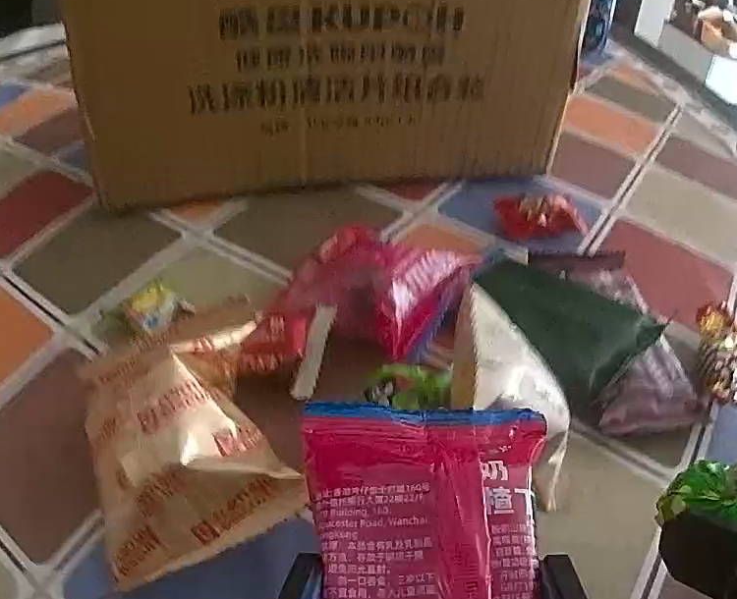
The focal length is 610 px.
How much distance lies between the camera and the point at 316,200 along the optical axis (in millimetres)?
292

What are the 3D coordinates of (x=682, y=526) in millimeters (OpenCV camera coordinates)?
(72, 50, 117)

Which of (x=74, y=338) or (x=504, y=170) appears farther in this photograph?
(x=504, y=170)

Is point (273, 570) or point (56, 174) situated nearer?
point (273, 570)

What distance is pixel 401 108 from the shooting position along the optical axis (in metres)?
0.270

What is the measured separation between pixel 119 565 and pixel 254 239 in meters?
0.158

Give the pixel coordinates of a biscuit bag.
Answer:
(172,467)

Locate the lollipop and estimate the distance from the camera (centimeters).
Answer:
(713, 496), 12.0 centimeters

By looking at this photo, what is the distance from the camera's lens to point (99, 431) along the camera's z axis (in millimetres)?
163

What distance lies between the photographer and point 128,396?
161mm

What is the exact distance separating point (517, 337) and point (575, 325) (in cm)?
4.5

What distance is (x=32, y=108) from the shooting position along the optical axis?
0.413m

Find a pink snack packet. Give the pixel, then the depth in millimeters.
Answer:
(428, 572), 105 millimeters

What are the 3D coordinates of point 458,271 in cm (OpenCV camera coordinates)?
(3.1, -1.0, 21.0)

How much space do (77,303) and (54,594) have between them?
0.128 metres

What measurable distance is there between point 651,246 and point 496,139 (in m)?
0.093

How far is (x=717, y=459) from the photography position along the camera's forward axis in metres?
0.183

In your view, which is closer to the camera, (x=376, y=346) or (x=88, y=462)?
(x=88, y=462)

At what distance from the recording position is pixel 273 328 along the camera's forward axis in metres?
0.196

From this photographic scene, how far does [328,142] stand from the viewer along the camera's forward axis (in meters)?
0.277
